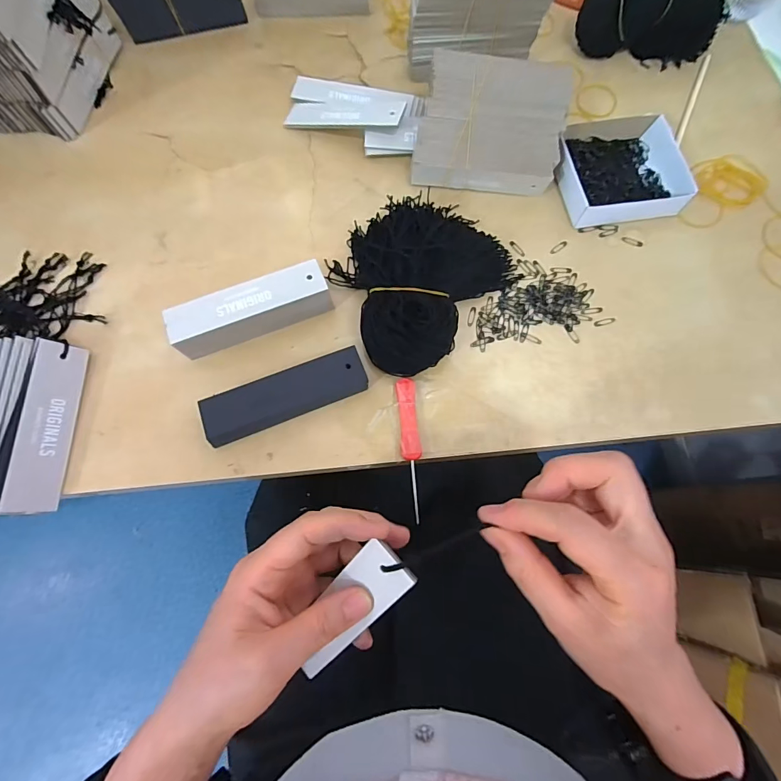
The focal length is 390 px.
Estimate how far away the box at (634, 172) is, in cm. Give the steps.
Opposite edges: (555, 178), (694, 178)
Actual size ~ 13.5 cm
Apparent size = 694 - 555 = 139 px
Depth = focal length * actual size / apparent size = 390 * 13.5 / 139 = 37.9 cm
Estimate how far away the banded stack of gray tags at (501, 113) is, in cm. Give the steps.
Opposite edges: (422, 116), (562, 134)
Actual size ~ 13.2 cm
Apparent size = sqrt((562 - 422)**2 + (134 - 116)**2) = 141 px
Depth = focal length * actual size / apparent size = 390 * 13.2 / 141 = 36.5 cm
